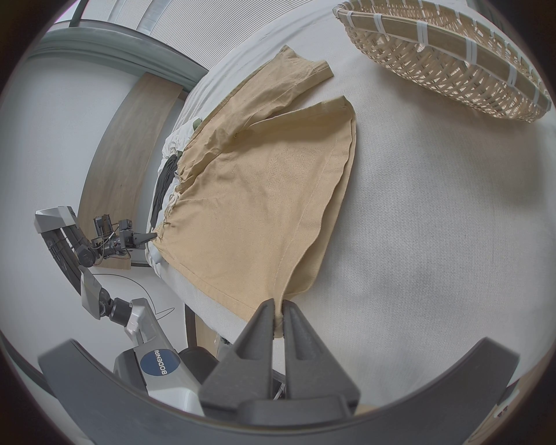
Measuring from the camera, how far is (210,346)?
3.154 feet

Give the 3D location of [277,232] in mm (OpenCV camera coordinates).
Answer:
(1, 10, 164)

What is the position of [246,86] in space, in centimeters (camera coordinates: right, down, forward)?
(-7.8, -34.9, 29.3)

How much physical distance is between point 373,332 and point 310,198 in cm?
13.7

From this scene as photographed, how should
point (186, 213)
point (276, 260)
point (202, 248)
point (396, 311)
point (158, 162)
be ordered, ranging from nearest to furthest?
point (396, 311) → point (276, 260) → point (202, 248) → point (186, 213) → point (158, 162)

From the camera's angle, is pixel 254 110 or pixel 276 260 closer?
pixel 276 260

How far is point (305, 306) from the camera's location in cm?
14.5

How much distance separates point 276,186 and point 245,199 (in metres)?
0.055

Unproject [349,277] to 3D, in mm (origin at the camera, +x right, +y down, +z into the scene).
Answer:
(66, 49, 124)

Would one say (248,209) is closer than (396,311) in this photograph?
No

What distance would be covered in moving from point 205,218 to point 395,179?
0.286 meters

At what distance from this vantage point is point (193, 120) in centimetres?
46.7

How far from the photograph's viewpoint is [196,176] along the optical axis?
0.312 m

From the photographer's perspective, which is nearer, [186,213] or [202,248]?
[202,248]

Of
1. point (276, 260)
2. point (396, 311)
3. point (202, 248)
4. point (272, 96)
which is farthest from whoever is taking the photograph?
point (202, 248)

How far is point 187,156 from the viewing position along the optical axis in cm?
35.1

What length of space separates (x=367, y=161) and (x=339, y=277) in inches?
4.50

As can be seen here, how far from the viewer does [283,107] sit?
0.615ft

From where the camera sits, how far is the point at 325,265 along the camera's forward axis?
0.139 meters

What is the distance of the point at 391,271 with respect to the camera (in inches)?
4.02

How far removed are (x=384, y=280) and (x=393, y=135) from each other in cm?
13.4

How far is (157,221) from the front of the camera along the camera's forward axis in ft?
1.641

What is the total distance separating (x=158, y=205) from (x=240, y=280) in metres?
0.558
